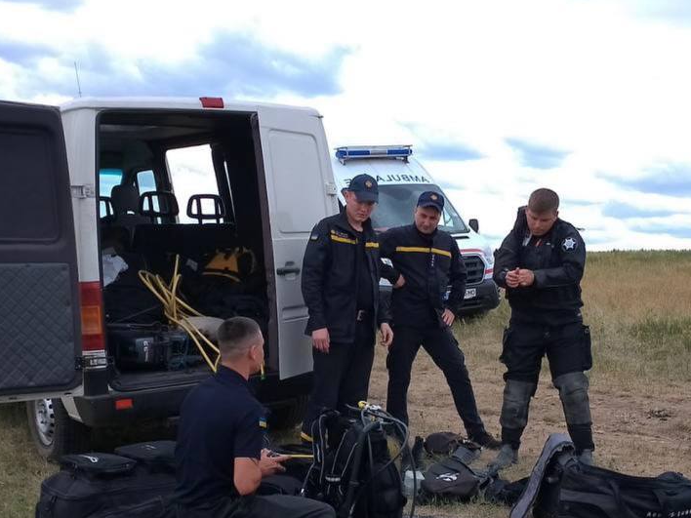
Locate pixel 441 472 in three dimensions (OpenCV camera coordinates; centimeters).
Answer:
(56, 124, 562)

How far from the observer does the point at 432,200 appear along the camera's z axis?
637cm

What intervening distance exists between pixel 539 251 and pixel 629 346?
6646mm

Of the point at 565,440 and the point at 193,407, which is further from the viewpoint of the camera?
the point at 565,440

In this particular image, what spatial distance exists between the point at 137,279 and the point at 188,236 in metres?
0.77

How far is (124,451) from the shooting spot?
16.4 ft

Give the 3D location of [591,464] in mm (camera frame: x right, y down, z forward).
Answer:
(1474, 1231, 5804)

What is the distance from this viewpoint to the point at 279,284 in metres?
6.33

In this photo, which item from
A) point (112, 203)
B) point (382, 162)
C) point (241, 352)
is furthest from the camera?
point (382, 162)

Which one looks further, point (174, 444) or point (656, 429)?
point (656, 429)

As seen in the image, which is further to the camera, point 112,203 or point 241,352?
point 112,203

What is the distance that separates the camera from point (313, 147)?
676 centimetres

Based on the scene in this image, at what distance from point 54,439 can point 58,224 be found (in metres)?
1.60

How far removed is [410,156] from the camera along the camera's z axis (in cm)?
1408

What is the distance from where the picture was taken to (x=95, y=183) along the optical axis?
5.70 metres

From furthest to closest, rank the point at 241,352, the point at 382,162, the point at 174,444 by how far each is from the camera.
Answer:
1. the point at 382,162
2. the point at 174,444
3. the point at 241,352

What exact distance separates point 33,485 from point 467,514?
264 centimetres

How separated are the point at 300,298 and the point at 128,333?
1123 mm

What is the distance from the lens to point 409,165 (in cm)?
1401

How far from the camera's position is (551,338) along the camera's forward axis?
19.9 feet

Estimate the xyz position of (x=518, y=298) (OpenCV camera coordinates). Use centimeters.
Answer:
(108, 24, 613)

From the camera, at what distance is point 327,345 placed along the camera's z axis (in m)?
5.96

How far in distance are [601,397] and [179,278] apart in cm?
434
